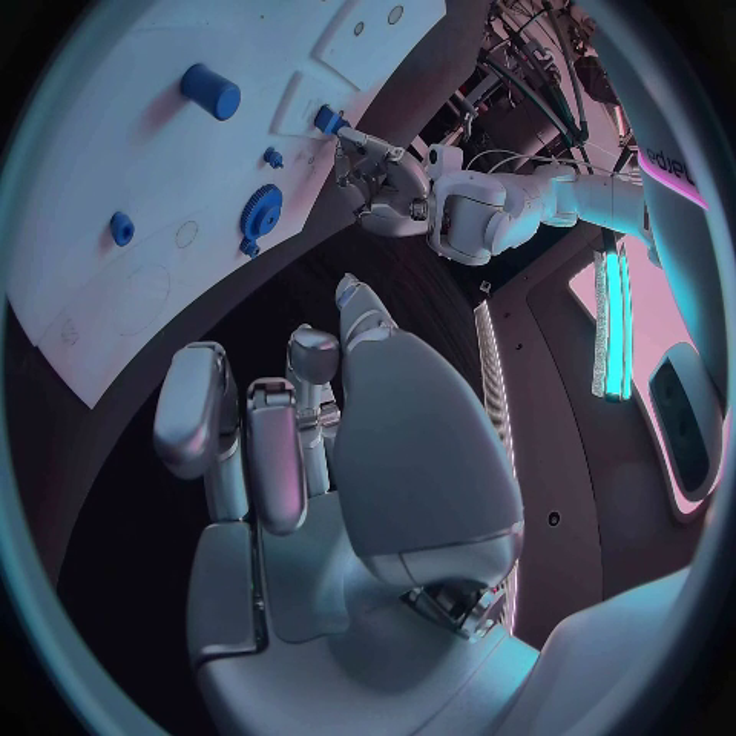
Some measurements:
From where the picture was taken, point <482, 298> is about 247 cm away.
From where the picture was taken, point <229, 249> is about 20 cm away.
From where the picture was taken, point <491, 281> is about 235 cm away.
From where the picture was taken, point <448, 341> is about 172 cm away.
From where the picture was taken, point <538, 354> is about 149 cm away.
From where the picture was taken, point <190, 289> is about 18 cm away.
